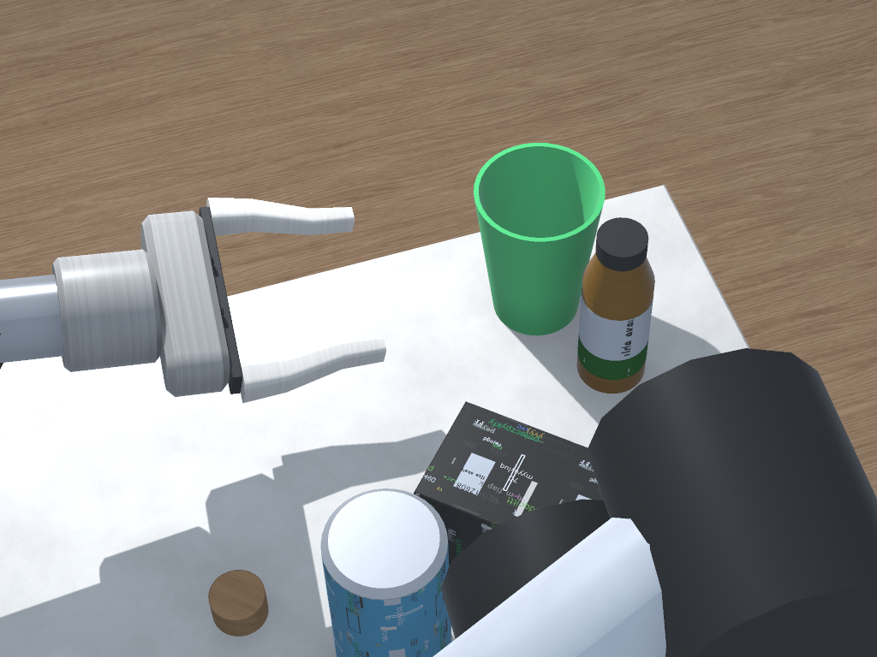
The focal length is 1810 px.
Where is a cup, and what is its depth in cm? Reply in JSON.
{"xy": [538, 208], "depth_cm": 115.5}
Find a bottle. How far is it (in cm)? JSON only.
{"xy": [616, 308], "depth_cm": 106.7}
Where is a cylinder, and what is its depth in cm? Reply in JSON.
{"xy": [238, 602], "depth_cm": 103.0}
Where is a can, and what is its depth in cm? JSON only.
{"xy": [386, 576], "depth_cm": 92.4}
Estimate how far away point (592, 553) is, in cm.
76.0
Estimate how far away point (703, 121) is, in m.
2.375
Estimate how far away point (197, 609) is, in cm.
105.2
